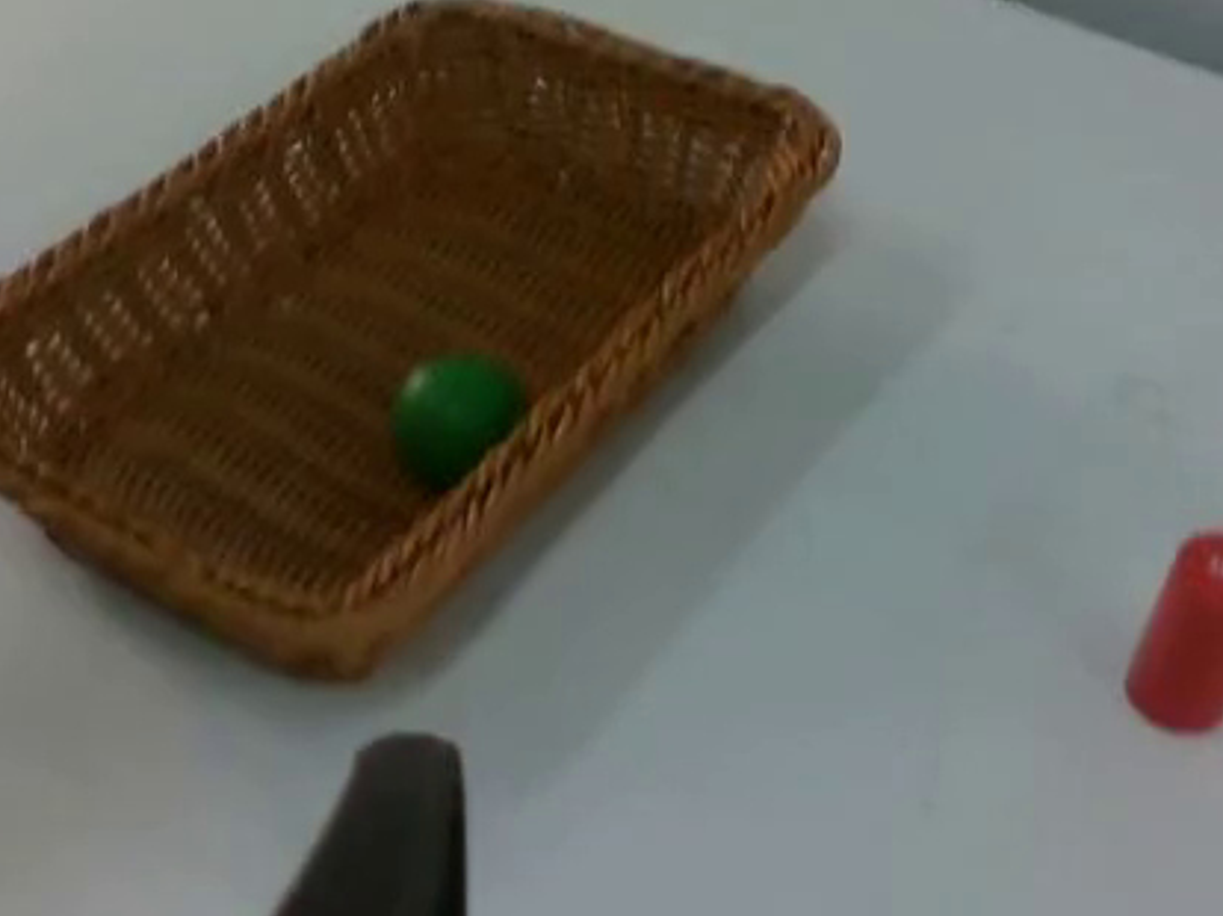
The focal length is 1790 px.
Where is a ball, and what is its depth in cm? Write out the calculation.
Pixel: (459, 412)
Opposite edges: (402, 461), (502, 361)
Apparent size = √((502 − 402)² + (461 − 361)²) = 141 px
Actual size ≈ 4.6 cm
Depth = focal length × actual size / apparent size = 1790 × 4.6 / 141 = 58.4 cm
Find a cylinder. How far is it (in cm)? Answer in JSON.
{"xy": [1206, 630], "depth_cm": 49.6}
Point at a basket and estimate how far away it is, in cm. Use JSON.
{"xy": [615, 60], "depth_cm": 68.4}
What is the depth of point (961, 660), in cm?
55.2
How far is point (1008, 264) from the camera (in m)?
0.686
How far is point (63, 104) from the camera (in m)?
0.776
